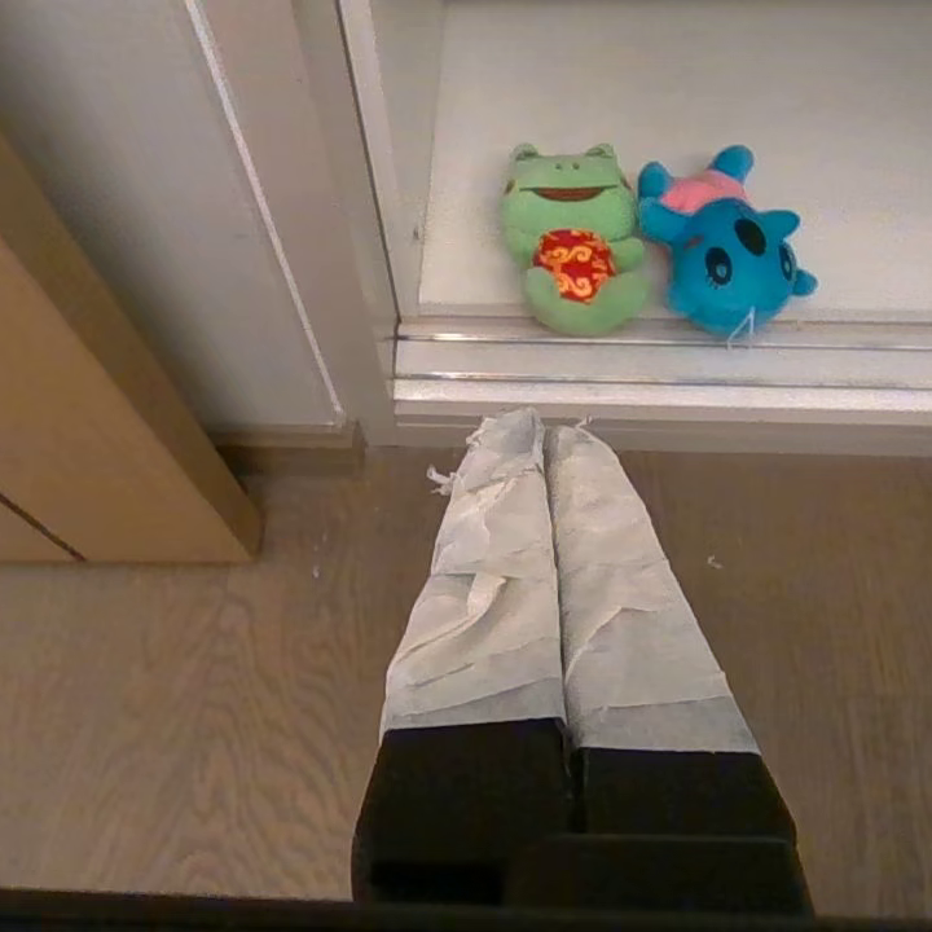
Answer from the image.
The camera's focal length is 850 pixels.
Which side edge, left or right, would the teal-blue plush toy leave the frame through if it took the longest horizontal path out?
left
In the horizontal range covered by the teal-blue plush toy and the green frog plush, is the teal-blue plush toy at the right or left end?
right
